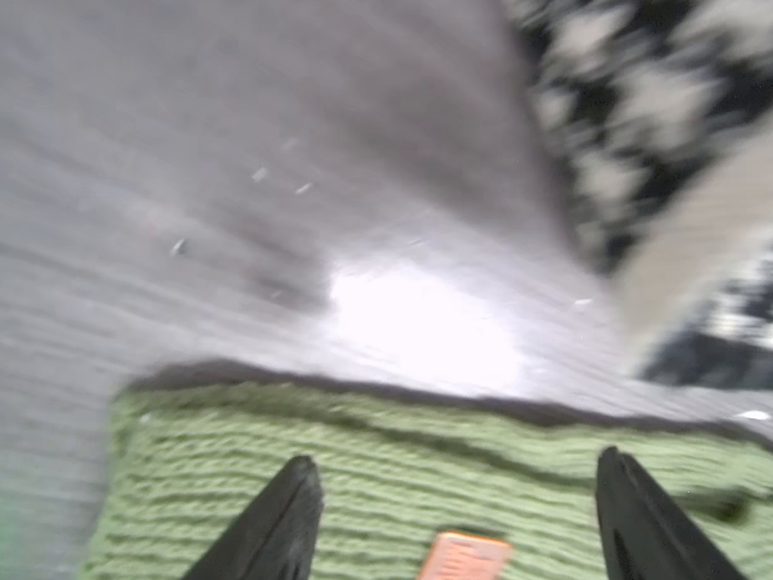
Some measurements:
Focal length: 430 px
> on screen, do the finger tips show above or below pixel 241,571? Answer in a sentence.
In the image, the finger tips are above pixel 241,571.
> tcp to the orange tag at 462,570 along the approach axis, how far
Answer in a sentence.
Along the gripper's pointing direction, the orange tag at 462,570 lies ahead of the fingertips by 1.3 inches.
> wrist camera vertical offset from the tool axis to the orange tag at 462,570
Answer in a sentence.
Looking through the wrist camera, the vertical separation between the gripper's forward line and the orange tag at 462,570 is 3.8 inches down.
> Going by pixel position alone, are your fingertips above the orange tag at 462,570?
Yes.
